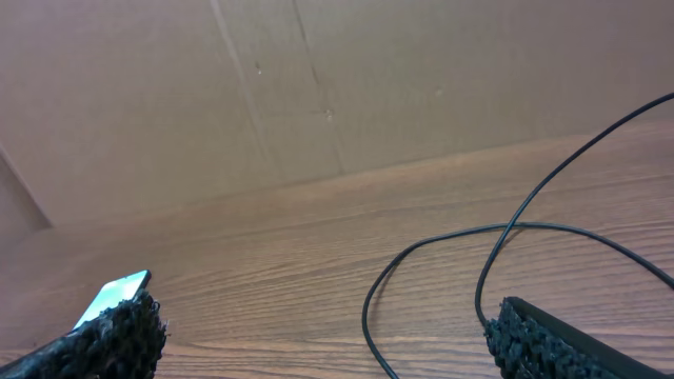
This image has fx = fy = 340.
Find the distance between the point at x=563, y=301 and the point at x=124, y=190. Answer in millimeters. 854 mm
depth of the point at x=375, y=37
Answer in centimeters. 54 cm
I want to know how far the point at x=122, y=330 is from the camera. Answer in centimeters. 8 cm
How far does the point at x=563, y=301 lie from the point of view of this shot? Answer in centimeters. 29 cm
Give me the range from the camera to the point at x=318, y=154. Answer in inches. 26 in
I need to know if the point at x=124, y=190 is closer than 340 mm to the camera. no
